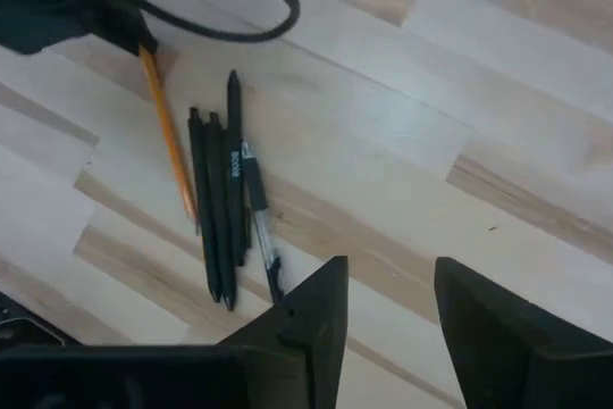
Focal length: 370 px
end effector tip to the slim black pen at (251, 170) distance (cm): 19
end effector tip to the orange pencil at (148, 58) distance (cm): 28
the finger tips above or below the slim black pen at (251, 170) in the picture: below
